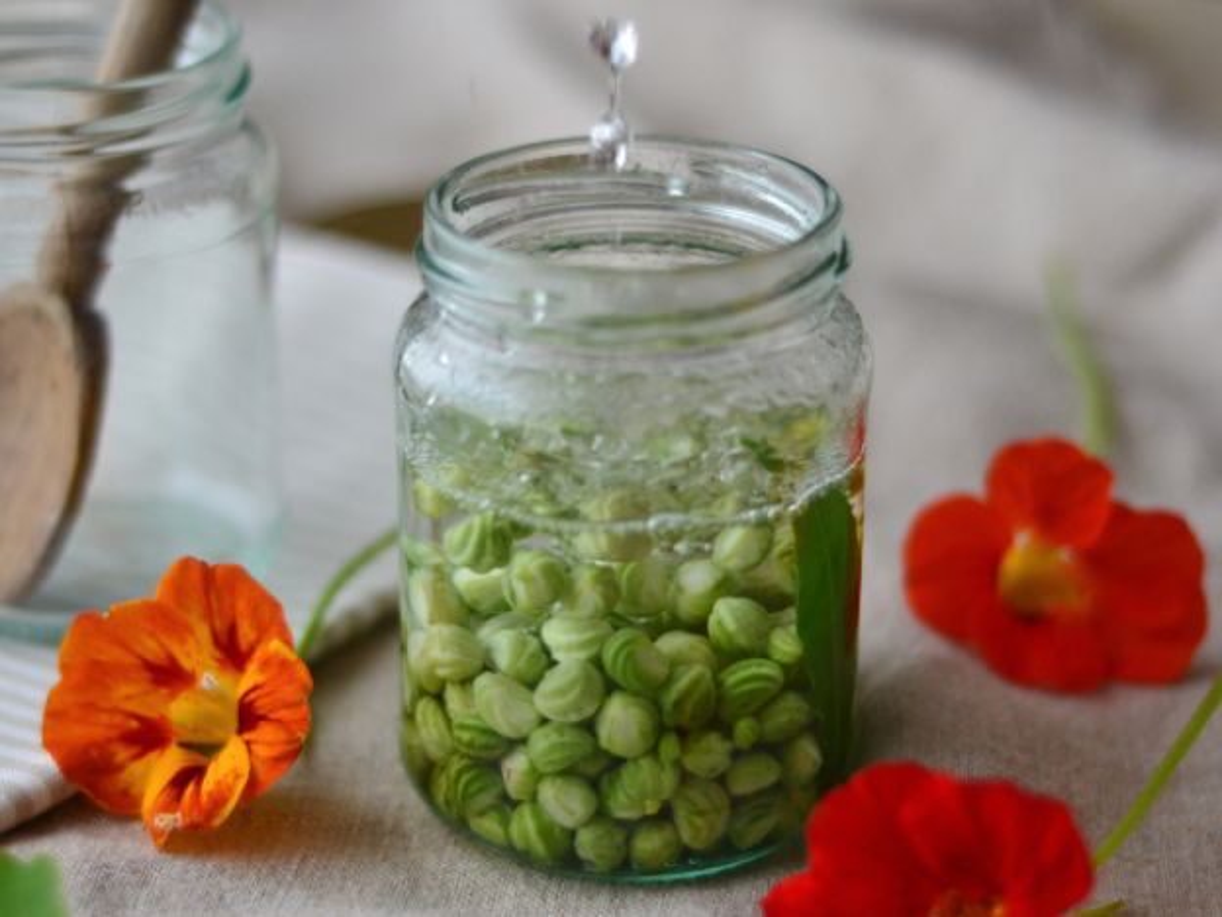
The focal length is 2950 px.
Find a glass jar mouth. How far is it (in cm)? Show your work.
Pixel: (629, 234)
Endpoints: (422, 238), (841, 230)
Span in pixels = sqrt((841 - 422)^2 + (238 - 230)^2) = 419 px
True span: about 6.2 cm
Depth = focal length * true span / span in pixels = 2950 * 6.2 / 419 = 43.7 cm
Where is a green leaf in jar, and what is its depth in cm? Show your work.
Pixel: (829, 618)
Endpoints: (825, 492), (833, 782)
Span in pixels = sqrt((833 - 825)^2 + (782 - 492)^2) = 290 px
True span: about 4.2 cm
Depth = focal length * true span / span in pixels = 2950 * 4.2 / 290 = 42.7 cm
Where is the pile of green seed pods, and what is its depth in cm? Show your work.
Pixel: (606, 686)
Endpoints: (406, 624), (821, 757)
Span in pixels = sqrt((821 - 406)^2 + (757 - 624)^2) = 436 px
True span: about 6.1 cm
Depth = focal length * true span / span in pixels = 2950 * 6.1 / 436 = 41.3 cm
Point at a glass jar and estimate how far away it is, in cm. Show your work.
Pixel: (631, 508)
Endpoints: (625, 878), (637, 144)
Span in pixels = sqrt((637 - 625)^2 + (878 - 144)^2) = 734 px
True span: about 10.3 cm
Depth = focal length * true span / span in pixels = 2950 * 10.3 / 734 = 41.4 cm
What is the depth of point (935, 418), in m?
0.563
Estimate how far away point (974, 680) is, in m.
0.476
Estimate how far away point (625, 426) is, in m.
0.407
